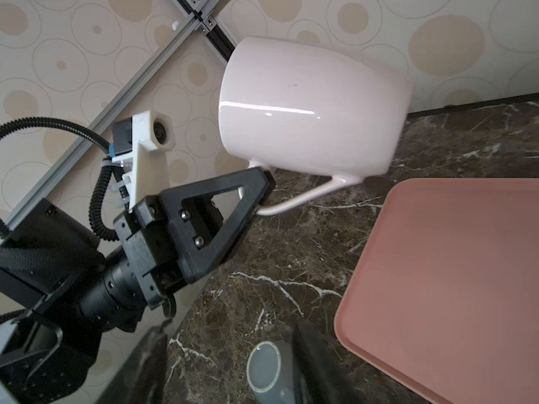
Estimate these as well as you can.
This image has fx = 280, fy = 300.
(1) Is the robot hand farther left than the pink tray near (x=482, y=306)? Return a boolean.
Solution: True
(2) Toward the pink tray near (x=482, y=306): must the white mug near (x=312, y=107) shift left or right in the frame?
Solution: Right.
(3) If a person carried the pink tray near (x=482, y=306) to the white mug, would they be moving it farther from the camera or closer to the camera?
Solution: Closer.
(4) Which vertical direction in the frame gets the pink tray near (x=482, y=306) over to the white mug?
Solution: Up.
